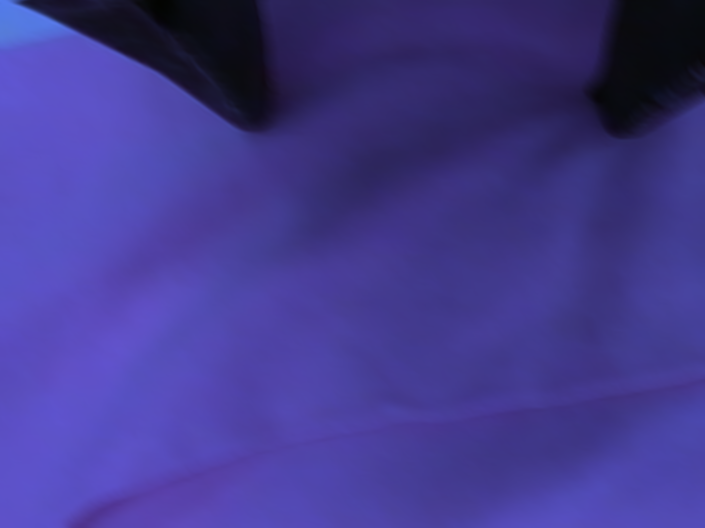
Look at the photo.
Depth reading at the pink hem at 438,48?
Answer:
I'd say 15.3 cm.
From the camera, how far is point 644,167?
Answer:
I'd estimate 14.3 cm.
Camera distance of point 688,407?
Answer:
Looks like 13.5 cm.
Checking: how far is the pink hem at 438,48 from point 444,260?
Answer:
Close to 4.5 cm.
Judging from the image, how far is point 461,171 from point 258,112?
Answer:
It comes to 4.0 cm.
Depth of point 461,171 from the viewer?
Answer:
Maybe 14.6 cm.
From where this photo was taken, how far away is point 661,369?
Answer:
Somewhere near 13.6 cm.
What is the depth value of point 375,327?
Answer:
That's 14.5 cm.
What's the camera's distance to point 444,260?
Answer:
It's roughly 14.4 cm from the lens.
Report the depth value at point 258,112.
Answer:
13.9 cm from the camera.
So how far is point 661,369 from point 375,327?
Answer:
Around 5.3 cm.
